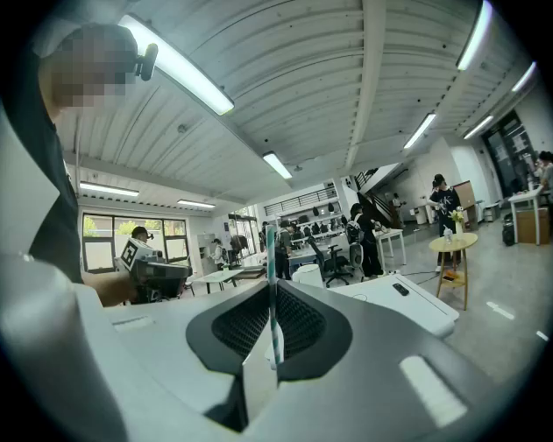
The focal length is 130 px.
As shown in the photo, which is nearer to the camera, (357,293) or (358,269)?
(357,293)

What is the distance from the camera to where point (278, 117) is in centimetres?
165.0

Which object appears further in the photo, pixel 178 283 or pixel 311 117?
pixel 311 117

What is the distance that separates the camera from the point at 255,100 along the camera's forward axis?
1.284 m

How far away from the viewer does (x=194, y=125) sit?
4.558 ft

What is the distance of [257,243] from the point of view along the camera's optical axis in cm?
536.1

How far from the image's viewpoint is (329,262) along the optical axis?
249.3cm

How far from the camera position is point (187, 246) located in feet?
15.634

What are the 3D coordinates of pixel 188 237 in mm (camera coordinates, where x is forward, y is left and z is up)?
(4711, 3475, -676)

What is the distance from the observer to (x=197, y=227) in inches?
190.30

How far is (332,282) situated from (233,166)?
3.229 meters

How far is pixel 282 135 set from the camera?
2054 mm

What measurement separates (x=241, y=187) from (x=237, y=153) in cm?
169.3

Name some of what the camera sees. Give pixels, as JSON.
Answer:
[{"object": "green-and-white striped straw", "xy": [271, 286]}, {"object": "small ring", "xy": [357, 296]}]

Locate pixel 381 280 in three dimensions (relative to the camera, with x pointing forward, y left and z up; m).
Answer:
(0.757, -0.743, -0.425)

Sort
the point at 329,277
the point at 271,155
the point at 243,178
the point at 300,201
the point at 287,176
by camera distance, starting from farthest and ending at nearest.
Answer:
the point at 300,201 → the point at 243,178 → the point at 287,176 → the point at 329,277 → the point at 271,155

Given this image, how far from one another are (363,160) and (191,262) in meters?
7.101

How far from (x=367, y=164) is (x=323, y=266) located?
3481mm
